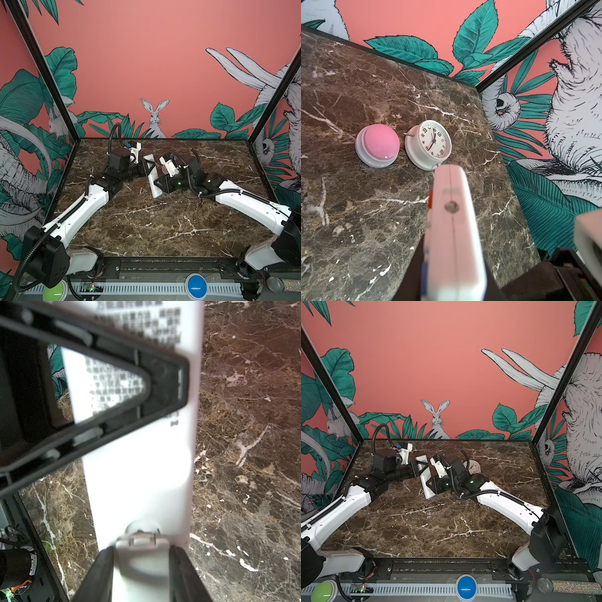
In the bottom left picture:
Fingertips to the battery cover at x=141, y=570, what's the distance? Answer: 0.6 cm.
